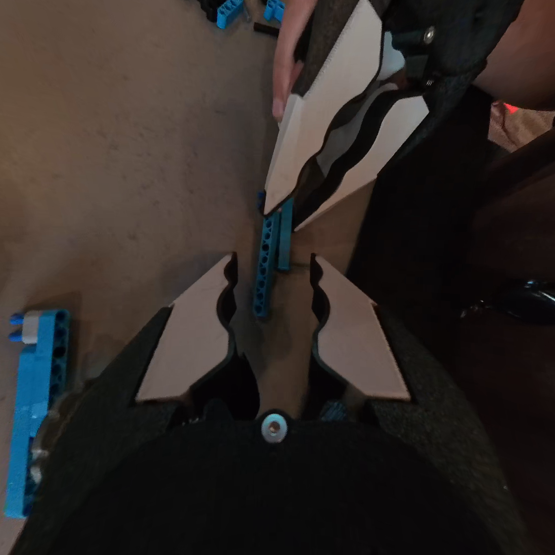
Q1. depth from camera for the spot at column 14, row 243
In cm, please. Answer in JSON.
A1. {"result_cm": 11.8}

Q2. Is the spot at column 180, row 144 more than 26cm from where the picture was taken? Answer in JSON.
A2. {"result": false}

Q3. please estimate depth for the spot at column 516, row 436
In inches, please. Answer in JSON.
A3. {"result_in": 6.0}

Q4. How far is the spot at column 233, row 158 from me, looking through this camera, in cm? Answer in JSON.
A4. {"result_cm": 16.6}

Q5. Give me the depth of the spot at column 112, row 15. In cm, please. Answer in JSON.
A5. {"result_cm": 15.1}

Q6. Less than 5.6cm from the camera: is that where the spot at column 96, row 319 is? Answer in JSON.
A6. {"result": false}

